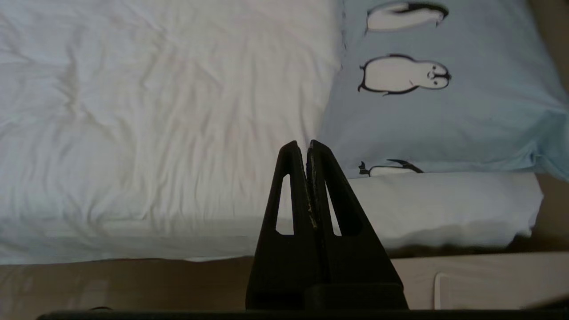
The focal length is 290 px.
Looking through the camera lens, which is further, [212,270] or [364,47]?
[212,270]

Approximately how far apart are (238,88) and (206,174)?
182 mm

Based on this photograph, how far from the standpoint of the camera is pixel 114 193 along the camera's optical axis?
0.46 m

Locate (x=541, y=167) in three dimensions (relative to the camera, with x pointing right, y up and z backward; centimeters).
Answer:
(34.9, -0.8, -38.4)

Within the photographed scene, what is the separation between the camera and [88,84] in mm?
548

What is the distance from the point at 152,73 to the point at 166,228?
11.97 inches

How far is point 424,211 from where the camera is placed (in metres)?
0.47

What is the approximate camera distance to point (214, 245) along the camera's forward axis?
54.8cm

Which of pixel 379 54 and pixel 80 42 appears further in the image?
pixel 80 42

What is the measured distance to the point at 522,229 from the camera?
48.7 cm

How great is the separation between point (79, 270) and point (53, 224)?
2.081ft

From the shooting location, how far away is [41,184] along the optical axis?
1.503ft

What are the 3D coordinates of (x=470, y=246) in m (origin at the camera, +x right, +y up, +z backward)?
(0.346, -0.157, -0.527)

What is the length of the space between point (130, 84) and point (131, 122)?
3.54 inches

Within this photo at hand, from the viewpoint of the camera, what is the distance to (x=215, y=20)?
641 mm

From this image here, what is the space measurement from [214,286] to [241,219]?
22.46 inches

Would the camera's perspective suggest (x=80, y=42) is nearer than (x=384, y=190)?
No

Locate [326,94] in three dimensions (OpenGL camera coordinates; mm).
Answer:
(79, 127, -542)

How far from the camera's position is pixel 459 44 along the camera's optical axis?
39.3 cm

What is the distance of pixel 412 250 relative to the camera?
519mm

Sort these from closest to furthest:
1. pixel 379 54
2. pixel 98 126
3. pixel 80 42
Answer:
1. pixel 379 54
2. pixel 98 126
3. pixel 80 42

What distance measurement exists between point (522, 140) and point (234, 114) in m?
0.43

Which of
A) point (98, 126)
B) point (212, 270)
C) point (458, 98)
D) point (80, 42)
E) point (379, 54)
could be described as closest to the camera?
point (458, 98)
